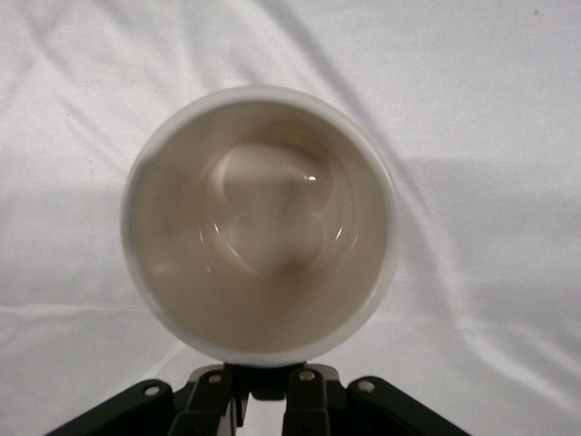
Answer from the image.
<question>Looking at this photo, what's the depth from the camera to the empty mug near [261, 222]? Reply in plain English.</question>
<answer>About 19.6 centimeters from the camera.</answer>
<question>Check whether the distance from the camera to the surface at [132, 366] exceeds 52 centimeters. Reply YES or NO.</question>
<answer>NO</answer>
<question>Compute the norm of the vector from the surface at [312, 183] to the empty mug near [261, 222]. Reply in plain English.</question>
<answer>Straight line: 3.6 centimeters.</answer>
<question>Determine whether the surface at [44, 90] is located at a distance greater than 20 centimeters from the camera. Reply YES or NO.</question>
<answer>YES</answer>
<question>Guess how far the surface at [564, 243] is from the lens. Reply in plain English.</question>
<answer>It's 28.2 centimeters away.</answer>
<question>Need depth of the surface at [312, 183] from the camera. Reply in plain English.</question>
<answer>19.2 centimeters from the camera.</answer>
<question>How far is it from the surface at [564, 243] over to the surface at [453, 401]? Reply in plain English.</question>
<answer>I'd say 16.5 centimeters.</answer>
